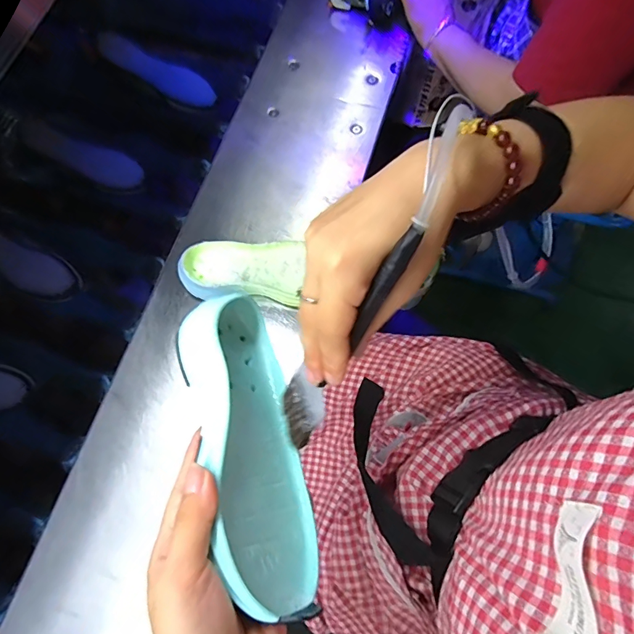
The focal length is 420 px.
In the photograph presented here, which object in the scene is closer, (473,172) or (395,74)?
(473,172)

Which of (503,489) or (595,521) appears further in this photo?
(503,489)

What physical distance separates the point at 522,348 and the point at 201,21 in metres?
1.272

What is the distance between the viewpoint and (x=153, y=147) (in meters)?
0.712

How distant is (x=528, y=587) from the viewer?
0.214 m

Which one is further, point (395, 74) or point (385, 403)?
point (395, 74)

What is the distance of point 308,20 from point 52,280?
640 millimetres

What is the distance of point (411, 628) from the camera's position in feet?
1.361

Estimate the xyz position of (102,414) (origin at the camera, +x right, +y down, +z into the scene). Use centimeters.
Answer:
(-27.6, 12.5, 53.8)

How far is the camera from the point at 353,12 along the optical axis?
29.85 inches

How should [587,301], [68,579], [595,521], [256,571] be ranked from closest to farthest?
[595,521]
[256,571]
[68,579]
[587,301]

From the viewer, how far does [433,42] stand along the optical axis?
68.7 cm

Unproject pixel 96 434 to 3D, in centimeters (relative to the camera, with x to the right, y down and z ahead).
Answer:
(-27.9, 14.8, 52.8)

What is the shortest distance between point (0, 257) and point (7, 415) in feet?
0.753

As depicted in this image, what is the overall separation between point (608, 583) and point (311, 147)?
635 mm

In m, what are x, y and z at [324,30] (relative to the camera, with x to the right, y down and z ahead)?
(0.013, -0.527, 0.768)

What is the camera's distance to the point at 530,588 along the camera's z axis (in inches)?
8.38

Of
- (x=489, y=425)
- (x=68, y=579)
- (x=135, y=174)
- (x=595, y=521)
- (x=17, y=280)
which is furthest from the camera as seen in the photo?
(x=135, y=174)

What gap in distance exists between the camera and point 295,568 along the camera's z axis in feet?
0.767

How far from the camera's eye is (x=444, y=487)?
344 mm

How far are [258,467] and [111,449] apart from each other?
34.7 centimetres

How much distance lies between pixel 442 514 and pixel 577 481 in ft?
0.482

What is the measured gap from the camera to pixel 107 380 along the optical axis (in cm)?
58.9
